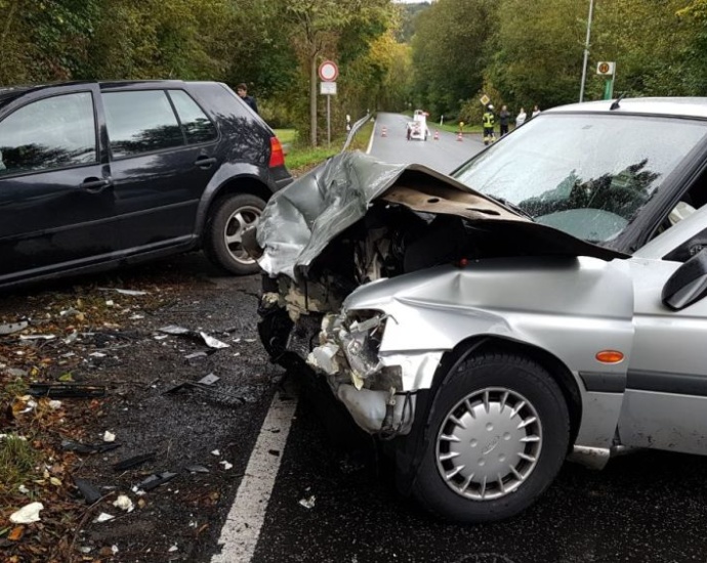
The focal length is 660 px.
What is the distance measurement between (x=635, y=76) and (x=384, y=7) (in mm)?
19007

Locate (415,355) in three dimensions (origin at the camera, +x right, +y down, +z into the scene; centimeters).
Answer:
(23, 27, 242)

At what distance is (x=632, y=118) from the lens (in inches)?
137

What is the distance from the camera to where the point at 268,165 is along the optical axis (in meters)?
6.52

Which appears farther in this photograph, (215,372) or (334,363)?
(215,372)

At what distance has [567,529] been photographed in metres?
2.78

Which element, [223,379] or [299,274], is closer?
[299,274]

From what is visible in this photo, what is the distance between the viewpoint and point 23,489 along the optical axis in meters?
2.94

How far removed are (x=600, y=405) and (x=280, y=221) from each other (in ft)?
6.27

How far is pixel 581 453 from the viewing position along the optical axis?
2.81 meters

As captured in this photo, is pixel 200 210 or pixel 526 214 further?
pixel 200 210

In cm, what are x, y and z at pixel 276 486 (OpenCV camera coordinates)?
(-36, 95, 305)

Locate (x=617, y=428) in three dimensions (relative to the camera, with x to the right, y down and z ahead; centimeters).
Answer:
(112, 62, 280)

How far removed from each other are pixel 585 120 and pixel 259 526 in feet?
9.04

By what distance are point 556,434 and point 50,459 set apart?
7.83ft

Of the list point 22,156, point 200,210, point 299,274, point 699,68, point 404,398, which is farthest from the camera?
point 699,68

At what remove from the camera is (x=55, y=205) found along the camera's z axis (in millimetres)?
5012

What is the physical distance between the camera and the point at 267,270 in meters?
3.39

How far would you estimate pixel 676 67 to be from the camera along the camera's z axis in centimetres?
2292

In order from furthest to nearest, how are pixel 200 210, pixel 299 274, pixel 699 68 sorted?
1. pixel 699 68
2. pixel 200 210
3. pixel 299 274

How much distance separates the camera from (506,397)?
268cm

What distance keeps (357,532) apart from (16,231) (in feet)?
11.7

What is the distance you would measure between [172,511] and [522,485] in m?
1.51
